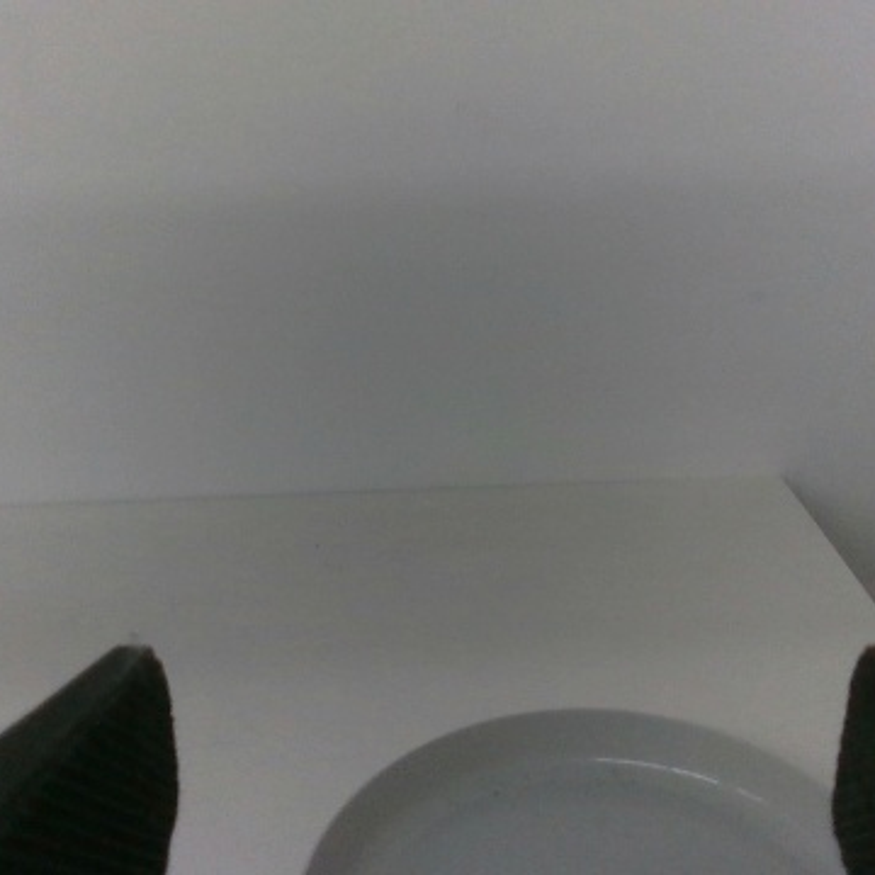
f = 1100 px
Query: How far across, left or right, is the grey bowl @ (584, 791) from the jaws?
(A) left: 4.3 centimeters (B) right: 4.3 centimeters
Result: B
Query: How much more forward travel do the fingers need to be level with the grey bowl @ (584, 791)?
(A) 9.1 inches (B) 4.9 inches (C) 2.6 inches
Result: A
